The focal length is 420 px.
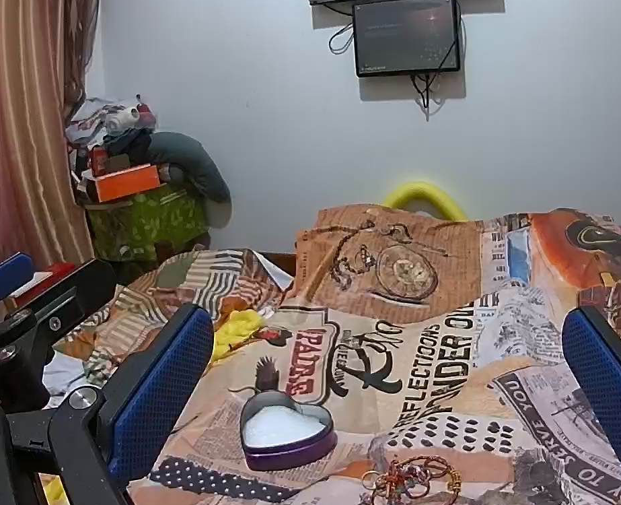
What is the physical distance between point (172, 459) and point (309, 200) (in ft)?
4.940

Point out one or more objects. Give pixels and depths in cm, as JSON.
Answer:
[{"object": "jewelry", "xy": [412, 484], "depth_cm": 30.8}, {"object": "tin", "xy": [288, 429], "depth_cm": 42.0}]

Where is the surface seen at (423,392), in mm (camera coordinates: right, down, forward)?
(127, 169, 463)

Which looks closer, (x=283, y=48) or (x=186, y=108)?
(x=283, y=48)

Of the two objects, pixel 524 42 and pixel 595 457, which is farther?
pixel 524 42

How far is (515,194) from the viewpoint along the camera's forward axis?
1.474m

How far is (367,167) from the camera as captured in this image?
1670 millimetres

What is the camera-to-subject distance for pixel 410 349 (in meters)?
0.531

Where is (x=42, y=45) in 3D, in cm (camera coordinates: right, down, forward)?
(-138.8, -92.5, 155.5)

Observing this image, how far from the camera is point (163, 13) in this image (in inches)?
69.71

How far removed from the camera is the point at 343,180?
5.687 feet

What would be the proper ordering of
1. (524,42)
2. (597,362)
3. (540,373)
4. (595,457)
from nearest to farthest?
(597,362)
(595,457)
(540,373)
(524,42)

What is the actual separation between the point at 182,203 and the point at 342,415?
5.234 ft

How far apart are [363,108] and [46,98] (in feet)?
5.009

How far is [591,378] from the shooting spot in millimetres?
87

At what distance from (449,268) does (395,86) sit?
0.941 metres

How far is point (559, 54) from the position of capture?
46.97 inches

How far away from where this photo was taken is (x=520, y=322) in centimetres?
53.4
